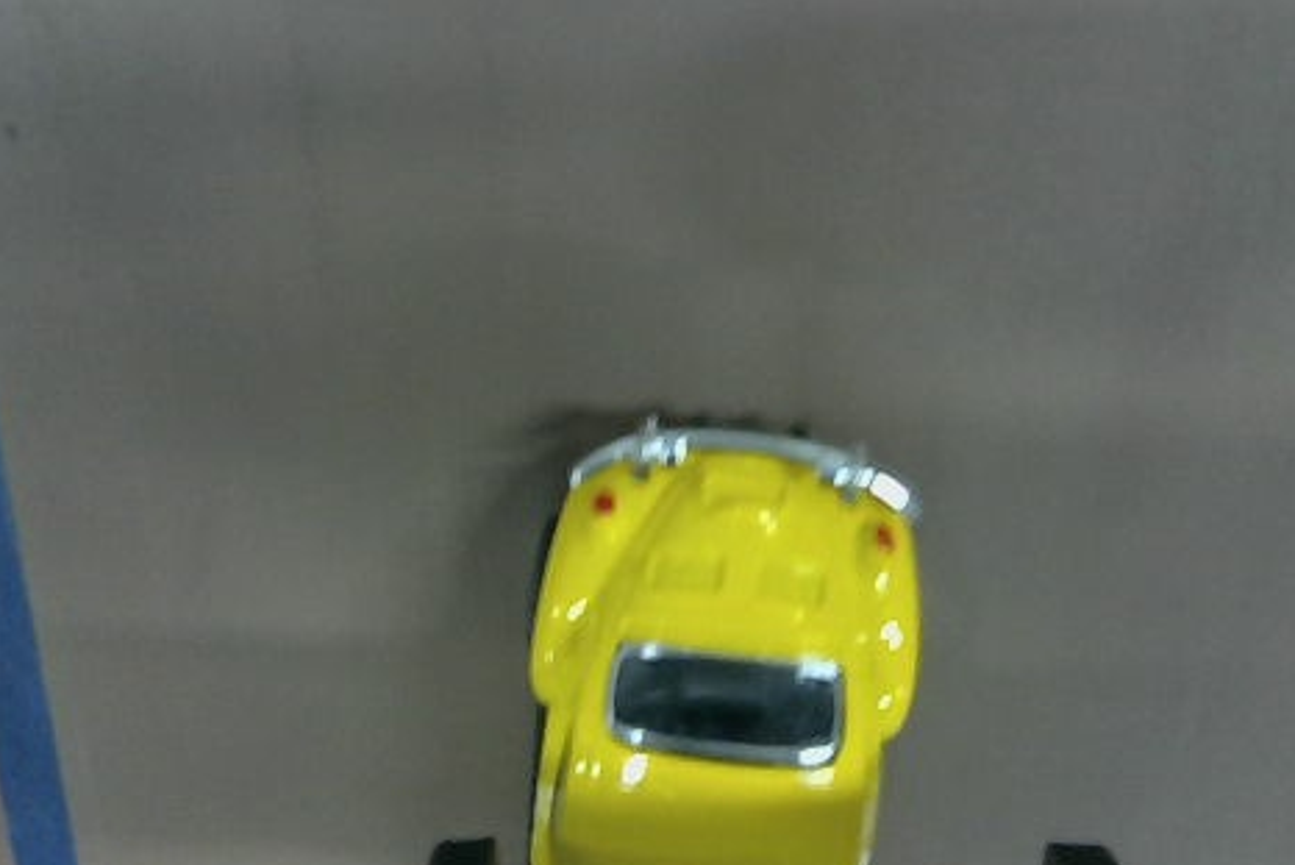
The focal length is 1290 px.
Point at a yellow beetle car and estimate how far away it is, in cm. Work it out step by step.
Position in the image: (726, 627)
Edges: (539, 760), (877, 787)
Span in the image = sqrt((877 - 539)^2 + (787 - 760)^2) = 339 px
Actual span ≈ 4.5 cm
Depth = focal length * actual span / span in the image = 1290 * 4.5 / 339 = 17.1 cm
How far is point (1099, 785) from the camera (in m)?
0.210
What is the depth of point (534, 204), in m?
0.179
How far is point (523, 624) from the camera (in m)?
0.202
